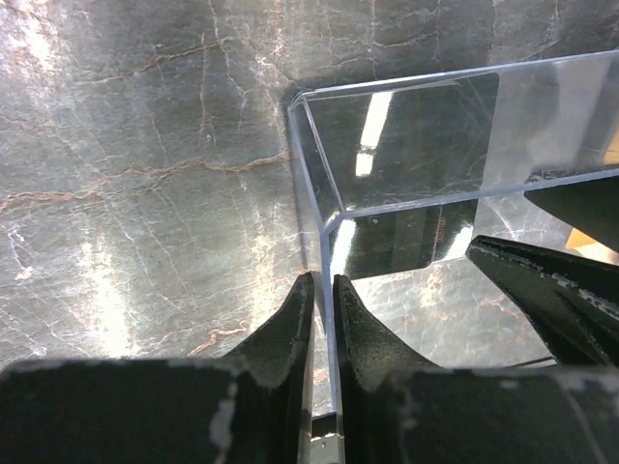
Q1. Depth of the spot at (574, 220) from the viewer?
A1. 150mm.

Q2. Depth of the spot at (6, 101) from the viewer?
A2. 112mm.

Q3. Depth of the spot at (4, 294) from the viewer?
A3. 150mm.

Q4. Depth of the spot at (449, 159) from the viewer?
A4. 163mm.

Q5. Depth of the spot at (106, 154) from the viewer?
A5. 128mm.

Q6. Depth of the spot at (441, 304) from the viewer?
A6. 242mm.

